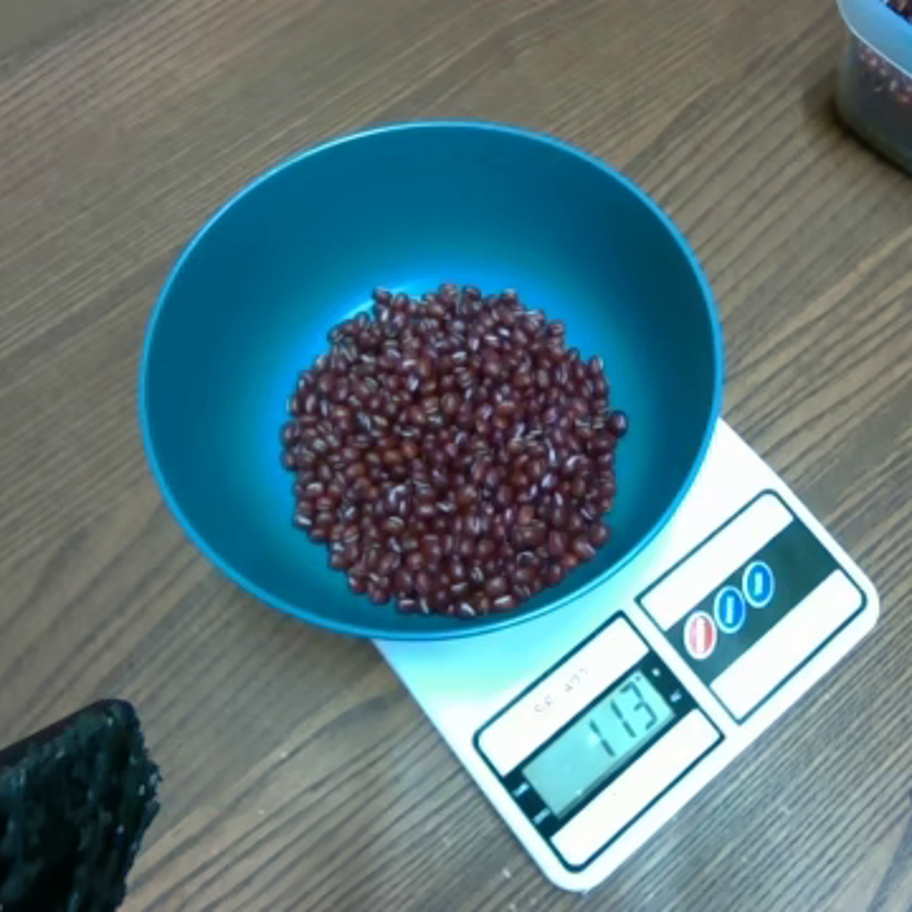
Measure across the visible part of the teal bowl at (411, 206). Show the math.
Real size ≈ 16.5 cm
Edges: (431, 122), (431, 637)
Size in pixels = 637 − 122 = 515 px
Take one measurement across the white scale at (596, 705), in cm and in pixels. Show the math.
Real size ≈ 15.2 cm
Edges: (472, 774), (815, 517)
Size in pixels = √((815 − 472)² + (774 − 517)²) = 429 px
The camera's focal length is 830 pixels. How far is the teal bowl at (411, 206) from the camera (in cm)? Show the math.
Distance = focal length × real size ÷ size in pixels = 830 × 16.5 ÷ 515 = 26.6 cm
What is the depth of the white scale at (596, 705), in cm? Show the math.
Distance = focal length × real size ÷ size in pixels = 830 × 15.2 ÷ 429 = 29.4 cm
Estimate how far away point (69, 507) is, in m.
0.325
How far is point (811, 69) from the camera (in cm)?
41.7
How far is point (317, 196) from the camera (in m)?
0.271
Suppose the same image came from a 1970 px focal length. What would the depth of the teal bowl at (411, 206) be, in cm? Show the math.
Distance = focal length × real size ÷ size in pixels = 1970 × 16.5 ÷ 515 = 63.1 cm
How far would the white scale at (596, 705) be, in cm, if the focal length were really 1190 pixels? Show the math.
Distance = focal length × real size ÷ size in pixels = 1190 × 15.2 ÷ 429 = 42.2 cm
